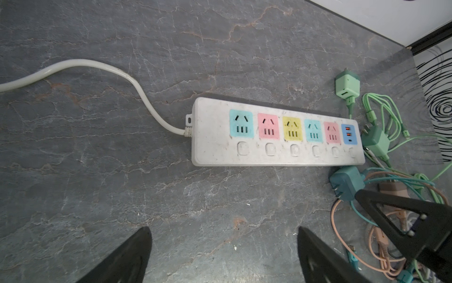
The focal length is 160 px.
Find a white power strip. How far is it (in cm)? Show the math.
Location: (242, 135)
Edge pixels: (275, 108), (275, 165)
Size in the image = 165 − 108 = 57 px
Real size ≈ 7.8 cm
Distance from the camera = focal length × real size / size in the image = 160 × 7.8 / 57 = 21.9 cm
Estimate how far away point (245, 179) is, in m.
0.227
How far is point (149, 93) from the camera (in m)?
0.205
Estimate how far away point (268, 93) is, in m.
0.273
